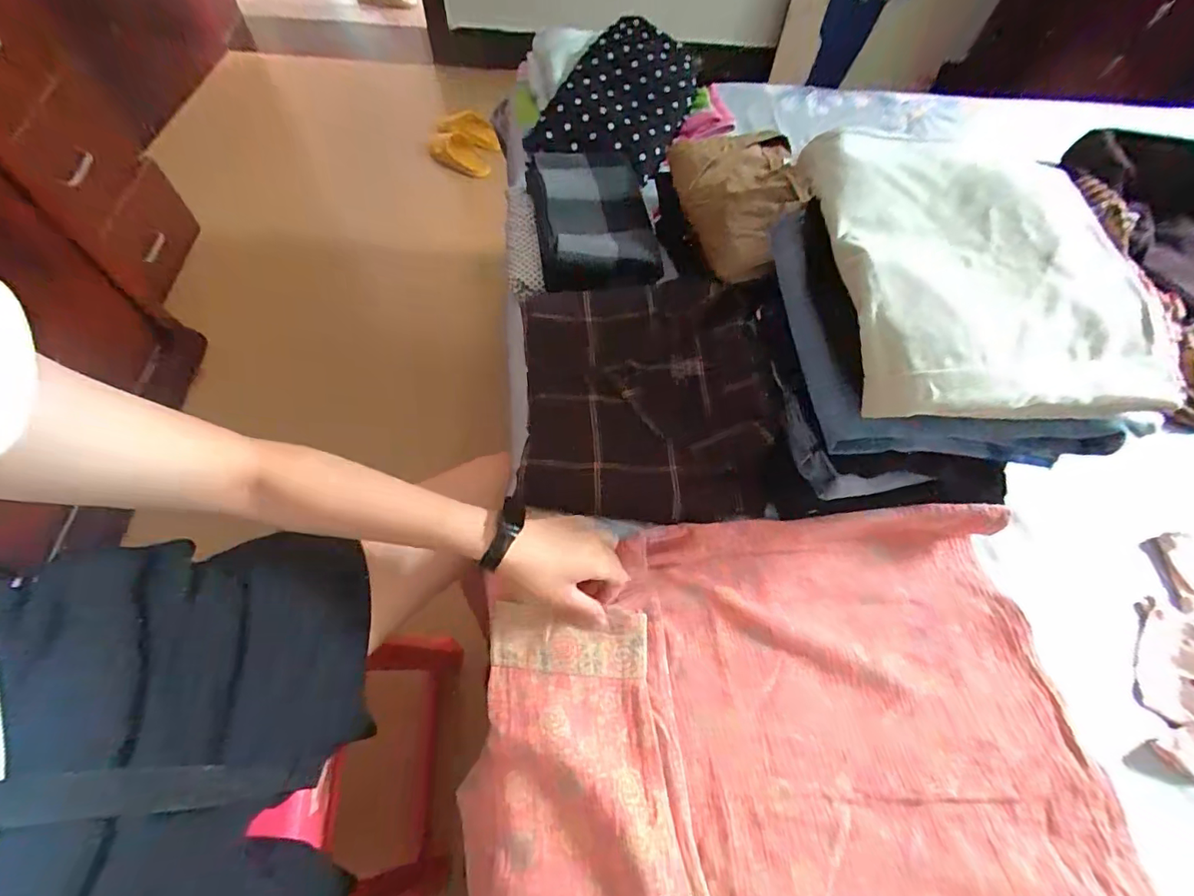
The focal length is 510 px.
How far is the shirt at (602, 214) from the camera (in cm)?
68.1
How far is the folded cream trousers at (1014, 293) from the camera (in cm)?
41.7
